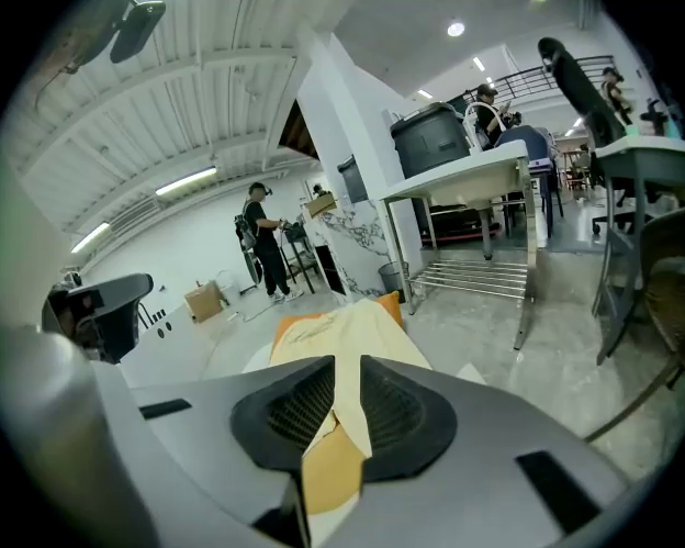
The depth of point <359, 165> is 44.9 inches.
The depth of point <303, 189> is 171.6 inches.
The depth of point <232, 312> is 103.8 inches.
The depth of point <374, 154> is 38.9 inches.
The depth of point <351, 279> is 46.2 inches.
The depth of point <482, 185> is 18.2 inches.
